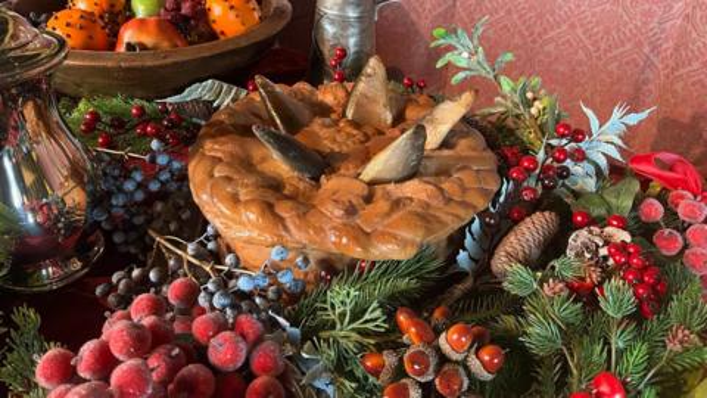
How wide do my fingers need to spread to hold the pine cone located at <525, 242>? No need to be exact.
31 millimetres
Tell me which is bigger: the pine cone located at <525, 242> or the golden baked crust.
The golden baked crust
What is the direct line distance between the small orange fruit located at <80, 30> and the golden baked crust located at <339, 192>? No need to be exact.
413 millimetres
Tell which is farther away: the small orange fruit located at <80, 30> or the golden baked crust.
The small orange fruit
